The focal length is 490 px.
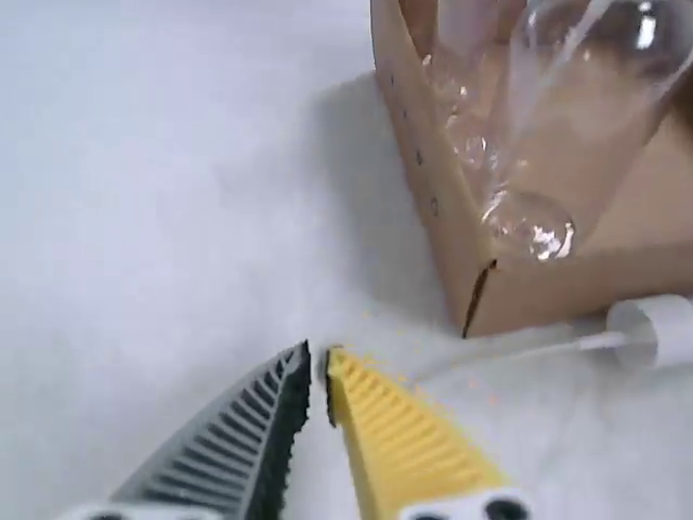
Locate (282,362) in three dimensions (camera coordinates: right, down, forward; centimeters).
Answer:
(-1.6, 2.5, 12.2)

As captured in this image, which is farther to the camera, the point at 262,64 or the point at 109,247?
the point at 262,64

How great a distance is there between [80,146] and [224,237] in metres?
0.101

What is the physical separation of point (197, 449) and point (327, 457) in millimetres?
74

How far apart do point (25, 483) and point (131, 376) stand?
45 millimetres

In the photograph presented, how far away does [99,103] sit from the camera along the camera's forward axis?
26.2 centimetres

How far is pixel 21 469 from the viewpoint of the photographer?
0.527 feet

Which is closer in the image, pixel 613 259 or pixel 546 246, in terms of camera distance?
pixel 613 259

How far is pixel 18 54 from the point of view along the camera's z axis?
296 mm

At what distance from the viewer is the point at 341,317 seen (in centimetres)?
18.0

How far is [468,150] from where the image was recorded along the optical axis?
0.684 feet

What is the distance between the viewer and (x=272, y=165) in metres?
0.228

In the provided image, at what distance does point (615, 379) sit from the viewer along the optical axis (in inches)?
6.37

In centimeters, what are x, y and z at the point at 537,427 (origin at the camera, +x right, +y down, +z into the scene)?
(6.1, 5.3, 15.7)

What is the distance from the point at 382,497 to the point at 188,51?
0.275 meters

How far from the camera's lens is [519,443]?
0.506 feet

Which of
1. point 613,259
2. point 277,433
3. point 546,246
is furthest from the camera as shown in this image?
point 546,246

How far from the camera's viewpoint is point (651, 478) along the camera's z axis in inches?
5.70

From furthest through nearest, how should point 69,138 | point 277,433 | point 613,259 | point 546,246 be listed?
1. point 69,138
2. point 546,246
3. point 613,259
4. point 277,433

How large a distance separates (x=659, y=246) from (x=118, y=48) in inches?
11.70

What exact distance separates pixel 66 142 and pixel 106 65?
0.064 metres

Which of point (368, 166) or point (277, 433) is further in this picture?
point (368, 166)

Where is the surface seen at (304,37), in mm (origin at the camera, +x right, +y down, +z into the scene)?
(-25, -130, 284)
